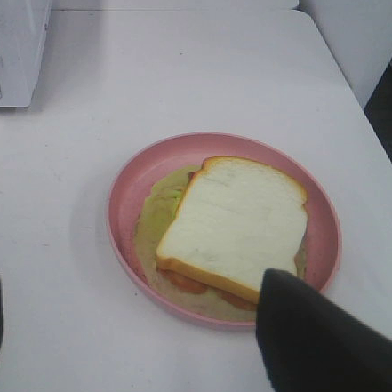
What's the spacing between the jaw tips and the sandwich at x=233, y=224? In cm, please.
26.5 centimeters.

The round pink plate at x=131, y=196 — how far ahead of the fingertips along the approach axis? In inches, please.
12.2 inches.

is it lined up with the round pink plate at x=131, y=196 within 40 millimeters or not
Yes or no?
No.

